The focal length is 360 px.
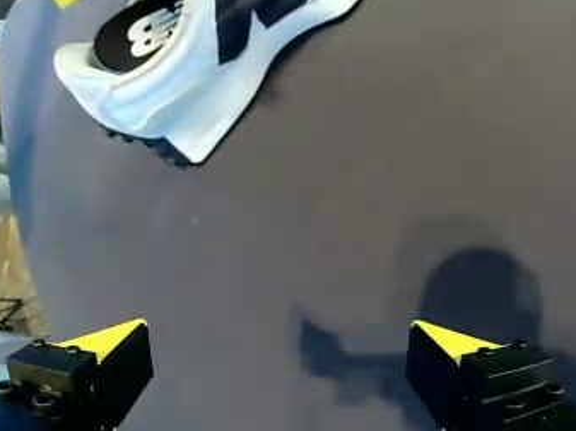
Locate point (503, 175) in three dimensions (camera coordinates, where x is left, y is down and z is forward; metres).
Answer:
(-0.123, -0.021, 0.179)

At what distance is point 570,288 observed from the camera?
0.154m

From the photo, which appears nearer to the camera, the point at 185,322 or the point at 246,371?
the point at 246,371

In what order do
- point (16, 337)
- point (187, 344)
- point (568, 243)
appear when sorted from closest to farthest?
1. point (568, 243)
2. point (187, 344)
3. point (16, 337)

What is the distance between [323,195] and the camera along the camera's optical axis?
0.222 m

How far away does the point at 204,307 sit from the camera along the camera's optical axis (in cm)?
24.7

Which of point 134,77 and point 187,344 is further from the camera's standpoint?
point 187,344

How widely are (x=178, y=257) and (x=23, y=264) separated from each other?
2.121 metres

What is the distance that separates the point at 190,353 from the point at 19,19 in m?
0.825

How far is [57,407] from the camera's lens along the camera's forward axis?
5.3cm

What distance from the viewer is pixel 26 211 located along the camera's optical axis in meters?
0.377

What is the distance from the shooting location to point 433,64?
20.2 centimetres

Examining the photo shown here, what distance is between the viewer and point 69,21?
0.418m

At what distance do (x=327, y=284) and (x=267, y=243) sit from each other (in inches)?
1.89

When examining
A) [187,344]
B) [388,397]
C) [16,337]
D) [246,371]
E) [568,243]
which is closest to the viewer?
[568,243]

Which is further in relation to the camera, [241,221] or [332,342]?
[241,221]

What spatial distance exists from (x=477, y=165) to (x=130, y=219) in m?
0.267

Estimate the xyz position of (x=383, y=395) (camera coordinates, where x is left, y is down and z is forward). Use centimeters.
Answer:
(-5.7, 10.8, 19.0)

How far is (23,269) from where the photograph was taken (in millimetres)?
1720

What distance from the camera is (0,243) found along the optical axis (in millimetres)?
1913

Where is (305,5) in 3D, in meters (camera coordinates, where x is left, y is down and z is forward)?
(-0.012, -0.138, 0.209)

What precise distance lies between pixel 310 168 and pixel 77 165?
26.3cm

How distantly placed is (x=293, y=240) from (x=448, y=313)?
0.345ft
